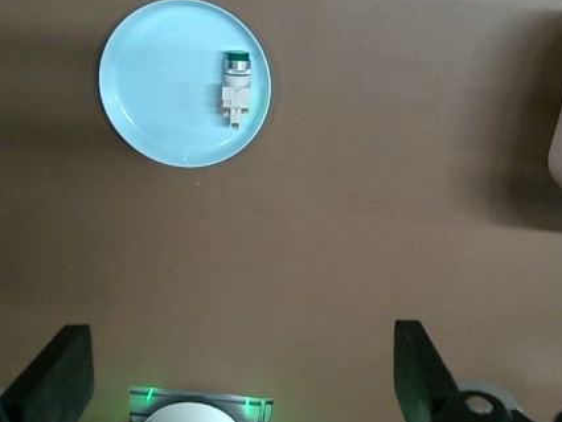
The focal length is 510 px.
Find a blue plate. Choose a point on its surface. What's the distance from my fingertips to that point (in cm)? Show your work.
Where the fingertips would meet: at (245, 334), depth ≈ 16.4 cm
Blue plate: at (163, 54), depth ≈ 55.7 cm
Ahead = object depth - fingertip depth = 55.7 - 16.4 = 39.3 cm
Right of the fingertips ≈ -11.4 cm
Down from the fingertips ≈ -15.5 cm
Distance = sqrt(ahead^2 + right^2 + down^2) = sqrt(39.3^2 + (-11.4)^2 + (-15.5)^2) = 43.8 cm
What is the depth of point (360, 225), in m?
0.622
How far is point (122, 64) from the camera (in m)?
0.559
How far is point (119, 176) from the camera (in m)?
0.604
